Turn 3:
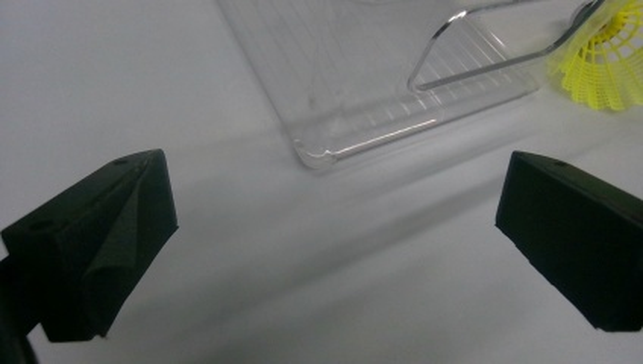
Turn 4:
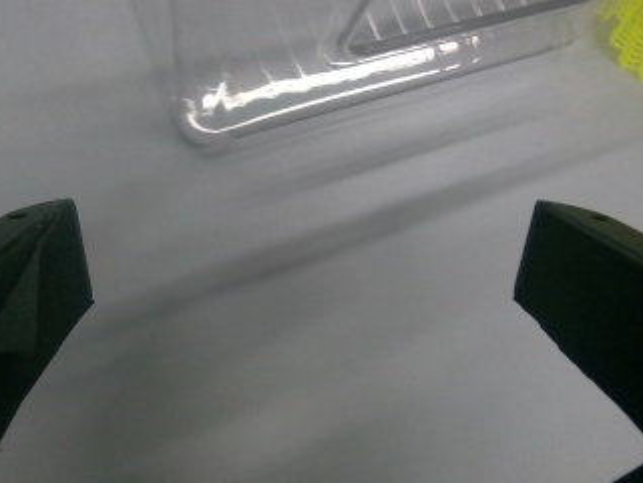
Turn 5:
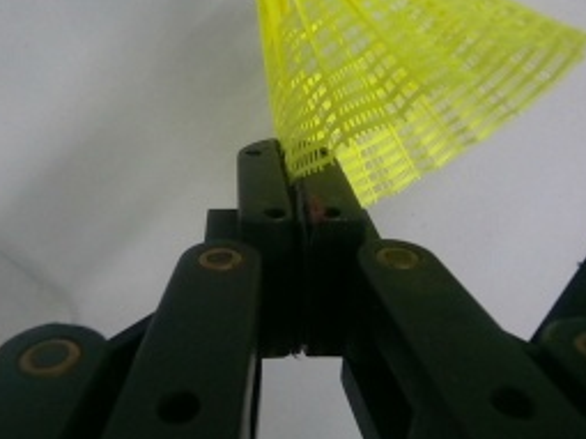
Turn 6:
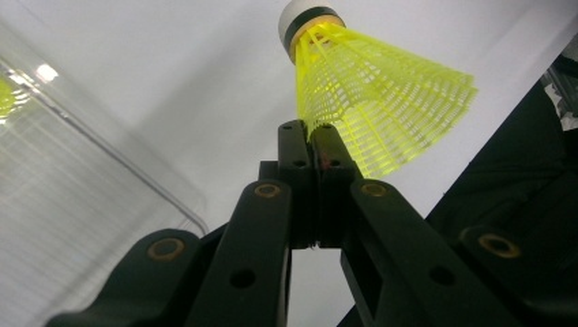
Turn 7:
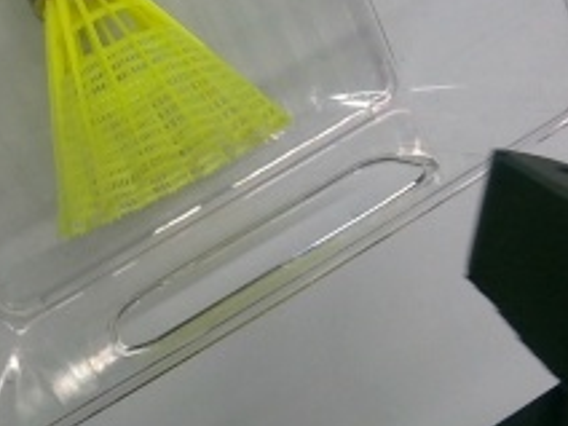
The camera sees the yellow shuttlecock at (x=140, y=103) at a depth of 13.7 cm.
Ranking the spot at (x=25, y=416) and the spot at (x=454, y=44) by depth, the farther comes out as the spot at (x=454, y=44).
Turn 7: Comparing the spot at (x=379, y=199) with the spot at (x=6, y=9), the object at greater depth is the spot at (x=379, y=199).
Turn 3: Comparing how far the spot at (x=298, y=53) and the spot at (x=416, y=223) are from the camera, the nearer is the spot at (x=416, y=223).
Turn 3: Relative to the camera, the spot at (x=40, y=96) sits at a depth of 14.1 cm.
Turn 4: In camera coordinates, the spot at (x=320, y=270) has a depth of 13.2 cm.
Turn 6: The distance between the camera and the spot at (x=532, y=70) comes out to 26.9 cm.
